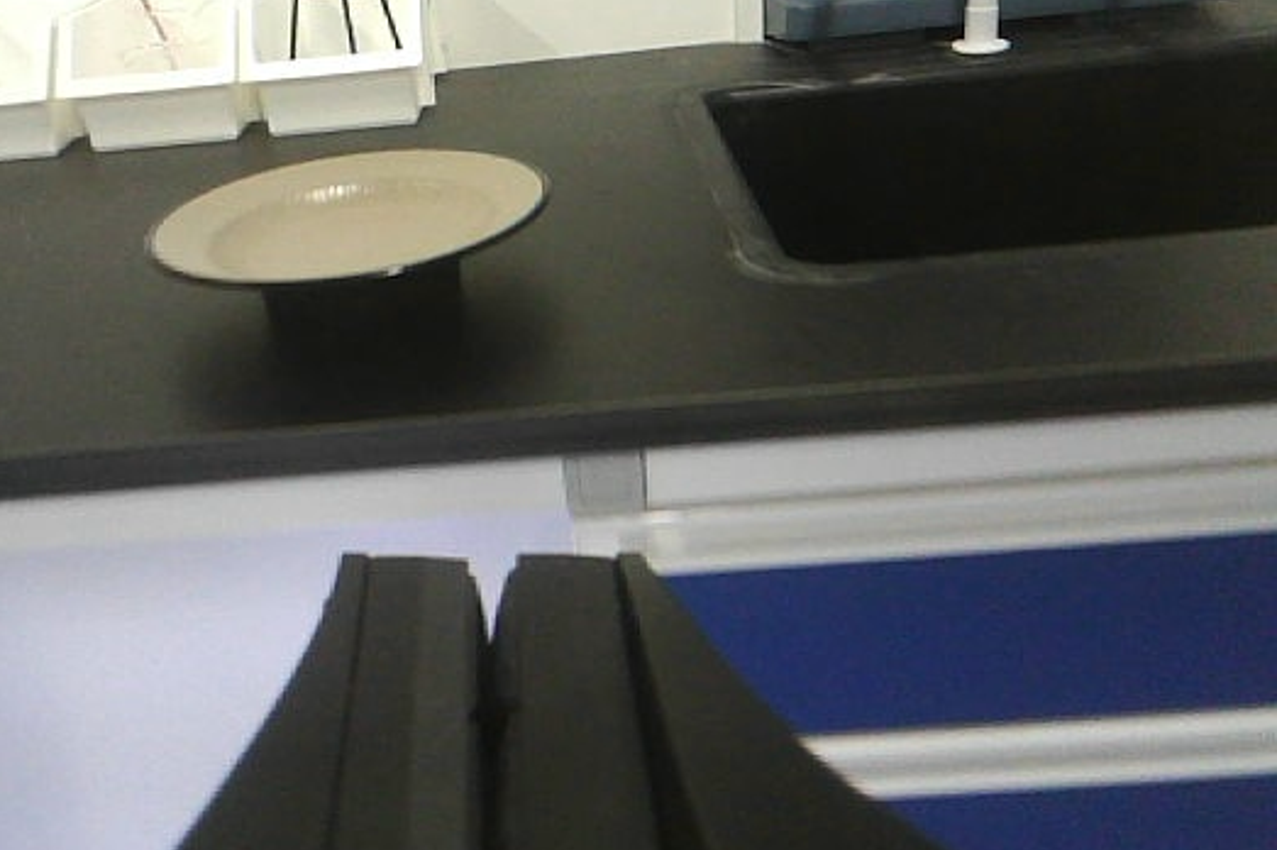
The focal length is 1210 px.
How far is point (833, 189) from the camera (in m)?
1.049
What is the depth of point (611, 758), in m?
0.093
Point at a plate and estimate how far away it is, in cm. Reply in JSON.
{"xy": [389, 213], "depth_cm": 71.1}
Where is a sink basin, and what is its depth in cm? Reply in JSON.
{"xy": [1014, 155], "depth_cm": 103.1}
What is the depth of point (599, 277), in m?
0.683
